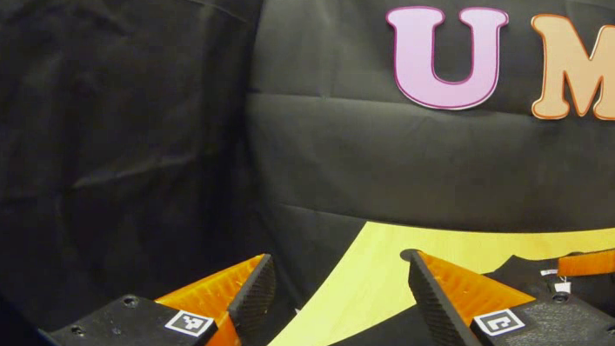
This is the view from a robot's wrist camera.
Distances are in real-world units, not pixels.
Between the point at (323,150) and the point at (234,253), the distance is 44.6 centimeters.
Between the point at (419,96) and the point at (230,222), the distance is 65.7 centimeters.
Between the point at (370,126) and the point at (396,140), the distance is 7.8 centimeters.
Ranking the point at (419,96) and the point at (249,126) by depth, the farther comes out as the point at (249,126).
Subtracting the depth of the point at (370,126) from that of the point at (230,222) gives 11.8 centimeters.
